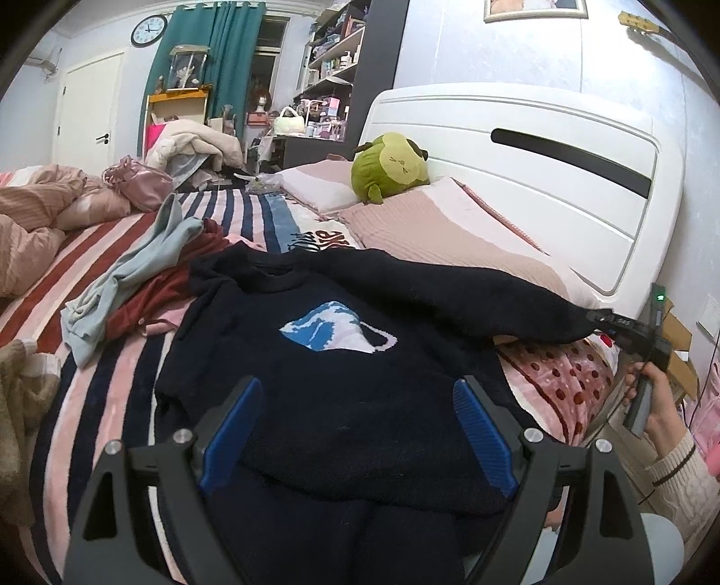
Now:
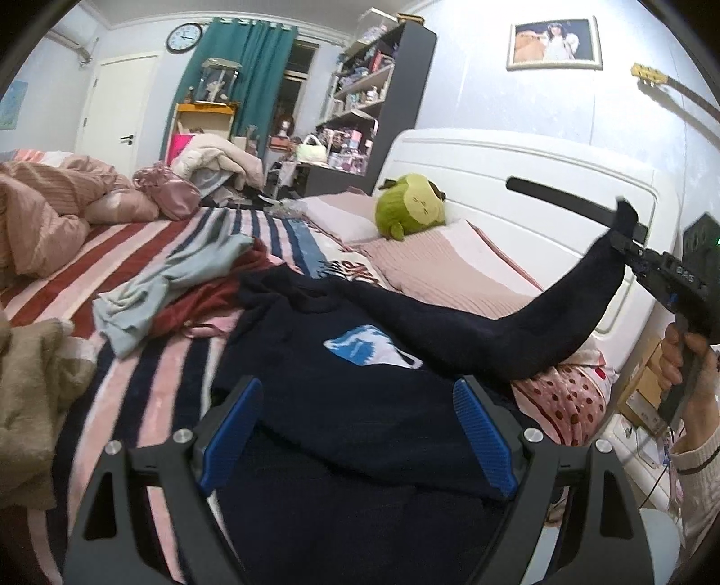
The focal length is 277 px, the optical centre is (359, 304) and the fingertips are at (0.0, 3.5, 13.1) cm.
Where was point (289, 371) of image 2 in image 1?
[240, 366]
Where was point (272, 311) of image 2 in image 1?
[218, 298]
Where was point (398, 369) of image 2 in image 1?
[359, 355]
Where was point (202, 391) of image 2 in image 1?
[152, 394]
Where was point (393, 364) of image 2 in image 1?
[353, 348]
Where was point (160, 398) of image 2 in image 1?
[115, 404]
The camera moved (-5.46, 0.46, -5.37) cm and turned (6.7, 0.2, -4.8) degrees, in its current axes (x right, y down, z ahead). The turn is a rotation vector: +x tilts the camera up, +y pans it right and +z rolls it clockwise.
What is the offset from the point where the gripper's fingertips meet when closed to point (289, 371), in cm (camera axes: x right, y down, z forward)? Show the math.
Same point in image 1: (240, 366)
Lens distortion: too large to triangulate
Estimated depth ~ 28.9 cm
Right of the camera ~ -7.7 cm
Down from the camera ~ 7.4 cm
From the fingertips = (right, down, depth) - fingertips = (-7.7, 7.4, 28.9) - (0.0, 3.5, 13.1) = (-7.7, 3.9, 15.8) cm
Between the fingers? no
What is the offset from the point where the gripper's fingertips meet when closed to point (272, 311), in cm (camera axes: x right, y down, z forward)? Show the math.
Same point in image 1: (218, 298)
Lens distortion: too large to triangulate
Estimated depth ~ 35.4 cm
Right of the camera ~ -11.6 cm
Down from the camera ~ 1.0 cm
From the fingertips = (right, down, depth) - fingertips = (-11.6, 1.0, 35.4) - (0.0, 3.5, 13.1) = (-11.6, -2.5, 22.3) cm
Between the fingers? no
